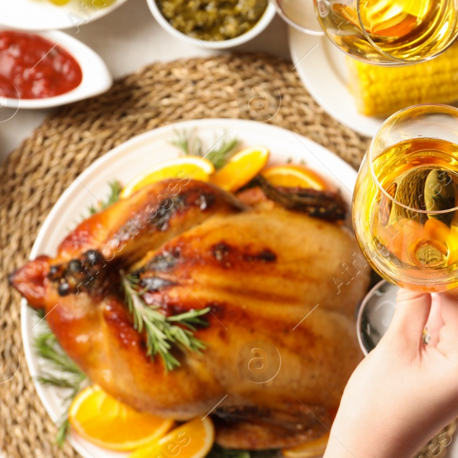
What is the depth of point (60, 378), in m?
1.293
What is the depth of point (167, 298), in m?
1.230
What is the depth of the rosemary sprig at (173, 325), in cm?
121.1
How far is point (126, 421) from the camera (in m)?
1.277
